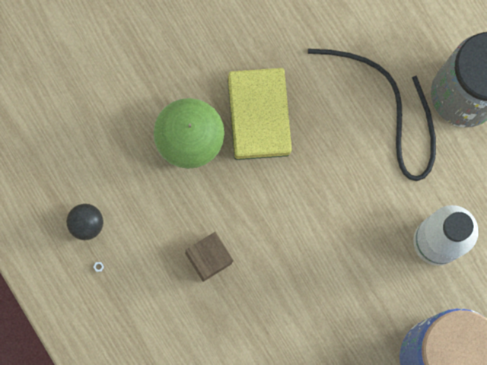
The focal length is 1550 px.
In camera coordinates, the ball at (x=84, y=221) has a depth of 165 cm.
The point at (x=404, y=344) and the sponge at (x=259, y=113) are 30 cm apart.
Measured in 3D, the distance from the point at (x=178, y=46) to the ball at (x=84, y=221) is 23 cm.
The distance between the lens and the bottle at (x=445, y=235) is 160 cm.
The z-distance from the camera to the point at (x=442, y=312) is 158 cm.
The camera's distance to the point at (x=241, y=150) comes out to 169 cm.
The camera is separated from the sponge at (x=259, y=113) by 169 cm.
